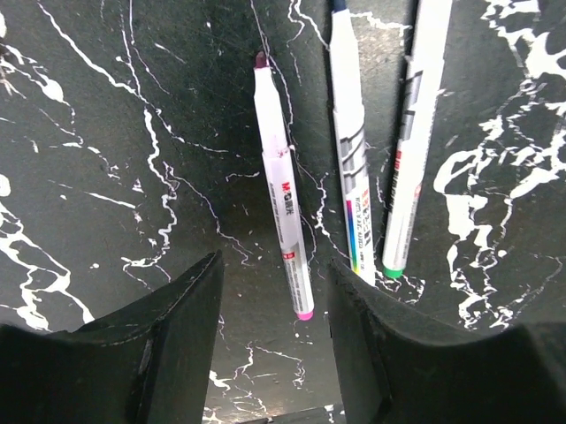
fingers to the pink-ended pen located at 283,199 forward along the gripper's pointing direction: 0.6 cm
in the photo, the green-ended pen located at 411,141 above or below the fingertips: above
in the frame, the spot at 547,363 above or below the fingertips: below
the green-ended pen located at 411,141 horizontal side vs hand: right
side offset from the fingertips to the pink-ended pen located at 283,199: right 0.4 cm
